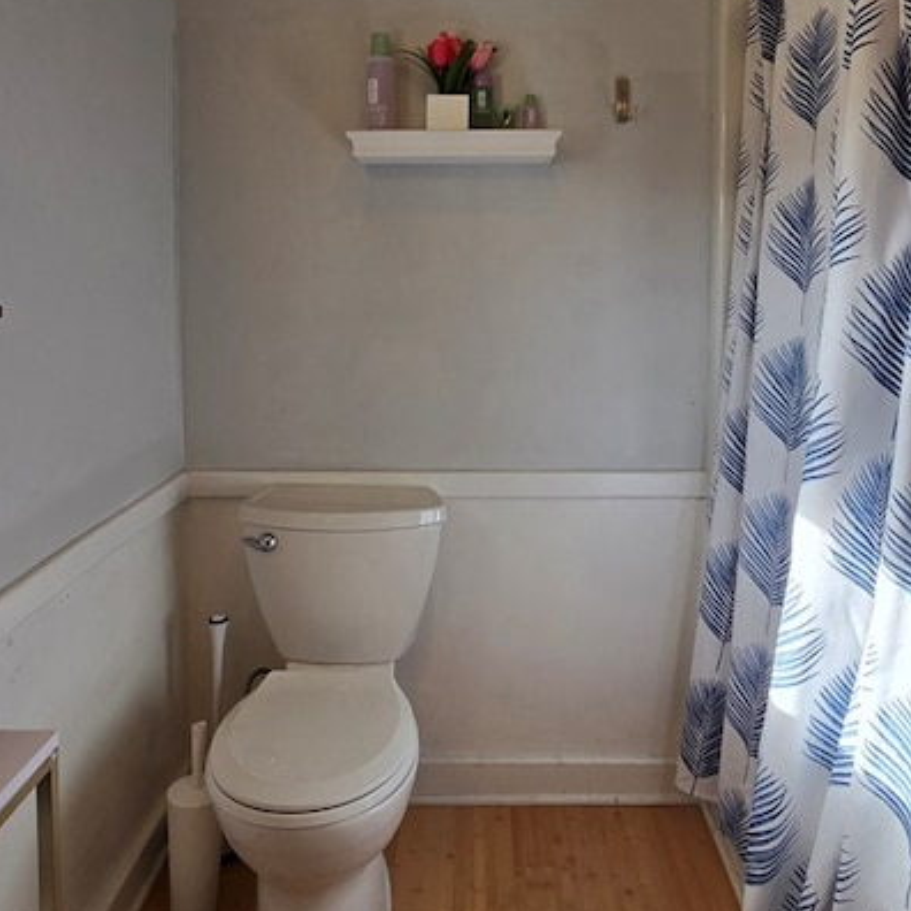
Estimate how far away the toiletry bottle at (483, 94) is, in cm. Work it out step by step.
Edge pixels: (484, 59), (486, 129)
True size parallel to the image plane ~ 15.7 cm
Size in pixels = sqrt((486 - 484)**2 + (129 - 59)**2) = 70 px
Focal length ~ 820 px
Distance from the camera = focal length * true size / size in pixels = 820 * 15.7 / 70 = 183.9 cm
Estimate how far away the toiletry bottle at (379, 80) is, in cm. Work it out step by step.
Edge pixels: (382, 32), (380, 129)
True size parallel to the image plane ~ 21.8 cm
Size in pixels = sqrt((382 - 380)**2 + (129 - 32)**2) = 97 px
Distance from the camera = focal length * true size / size in pixels = 820 * 21.8 / 97 = 184.3 cm
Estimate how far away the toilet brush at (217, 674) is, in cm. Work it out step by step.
Edge pixels: (218, 614), (218, 726)
True size parallel to the image plane ~ 23.7 cm
Size in pixels = 726 - 614 = 112 px
Distance from the camera = focal length * true size / size in pixels = 820 * 23.7 / 112 = 173.5 cm
